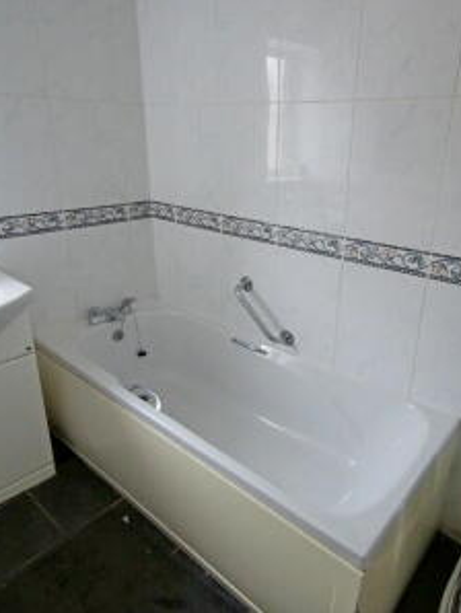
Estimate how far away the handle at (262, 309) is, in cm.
178.5
